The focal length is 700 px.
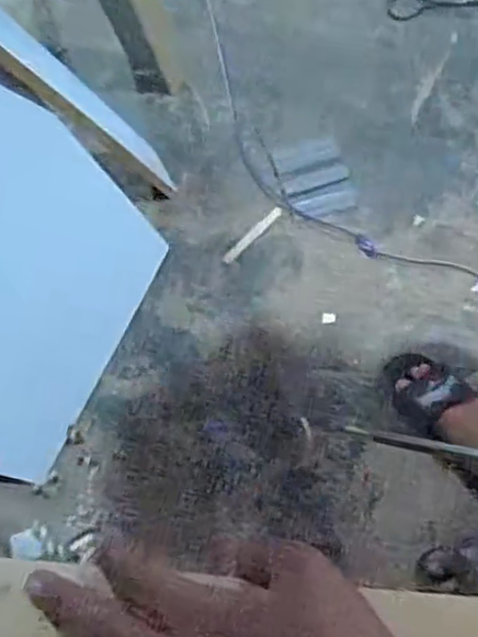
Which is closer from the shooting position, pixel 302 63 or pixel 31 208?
pixel 31 208

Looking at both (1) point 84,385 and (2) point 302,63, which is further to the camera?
(2) point 302,63

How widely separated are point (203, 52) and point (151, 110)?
0.537 feet

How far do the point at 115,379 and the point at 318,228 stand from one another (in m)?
0.43

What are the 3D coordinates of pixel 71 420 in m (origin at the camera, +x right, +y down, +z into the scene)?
(-0.262, 0.159, 1.135)

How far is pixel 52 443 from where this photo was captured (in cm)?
112.3

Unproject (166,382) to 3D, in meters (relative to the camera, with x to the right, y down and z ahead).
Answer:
(-0.119, 0.103, 1.169)

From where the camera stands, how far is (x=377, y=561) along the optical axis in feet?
3.48

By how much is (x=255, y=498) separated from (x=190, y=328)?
0.29m

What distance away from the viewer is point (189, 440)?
114.9cm

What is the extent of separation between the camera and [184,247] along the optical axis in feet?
3.98

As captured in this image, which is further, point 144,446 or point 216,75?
point 216,75

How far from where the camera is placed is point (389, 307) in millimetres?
1164

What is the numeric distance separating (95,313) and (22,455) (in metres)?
0.24

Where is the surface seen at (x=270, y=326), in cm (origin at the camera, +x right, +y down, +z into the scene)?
(5.4, 1.1, 117.6)

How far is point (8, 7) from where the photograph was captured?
1.41 meters

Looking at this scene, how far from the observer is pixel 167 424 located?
1153mm

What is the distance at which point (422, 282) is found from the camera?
46.23 inches

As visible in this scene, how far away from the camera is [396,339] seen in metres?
1.15

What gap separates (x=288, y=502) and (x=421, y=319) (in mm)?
368

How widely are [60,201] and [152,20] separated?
0.43 metres
